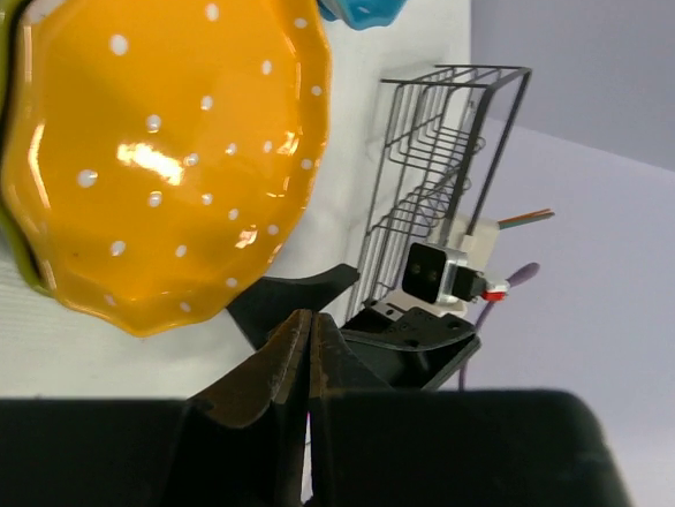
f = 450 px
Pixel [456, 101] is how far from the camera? Its depth is about 31 inches.
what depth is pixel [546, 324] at The camera is 33 inches from pixel [546, 324].
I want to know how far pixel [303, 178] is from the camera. That's 12 inches.
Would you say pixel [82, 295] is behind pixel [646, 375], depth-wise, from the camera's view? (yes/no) No
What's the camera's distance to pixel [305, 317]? The camera is 5 inches from pixel [305, 317].
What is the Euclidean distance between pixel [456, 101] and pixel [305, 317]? roughly 29 inches
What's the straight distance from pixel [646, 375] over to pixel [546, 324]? Straight line: 7 inches.
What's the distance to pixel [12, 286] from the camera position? It's about 7 inches away.
